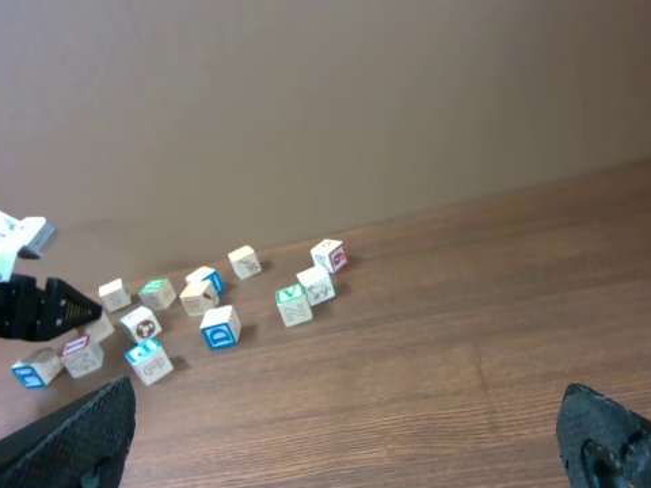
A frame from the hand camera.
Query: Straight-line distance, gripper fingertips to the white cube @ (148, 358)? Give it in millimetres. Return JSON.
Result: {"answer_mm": 386}
